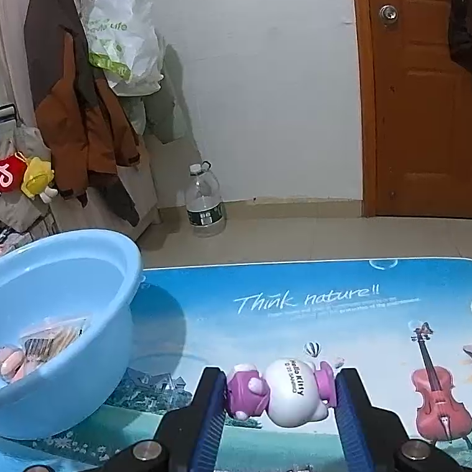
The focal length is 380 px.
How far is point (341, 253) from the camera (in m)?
1.495
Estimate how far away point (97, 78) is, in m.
0.952
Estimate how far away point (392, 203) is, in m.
1.650
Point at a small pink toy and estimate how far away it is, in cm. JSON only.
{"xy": [296, 394], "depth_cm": 11.3}
